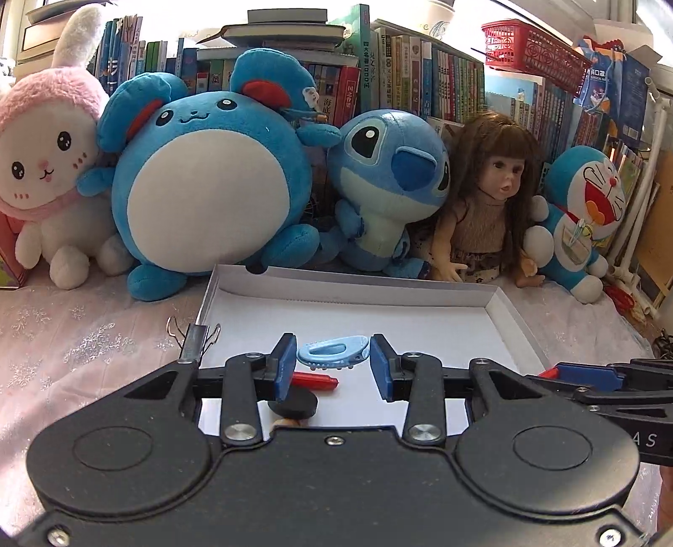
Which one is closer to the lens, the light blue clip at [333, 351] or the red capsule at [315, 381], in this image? The light blue clip.
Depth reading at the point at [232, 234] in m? About 0.258 m.
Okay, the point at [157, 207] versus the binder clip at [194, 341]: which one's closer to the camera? The binder clip at [194, 341].
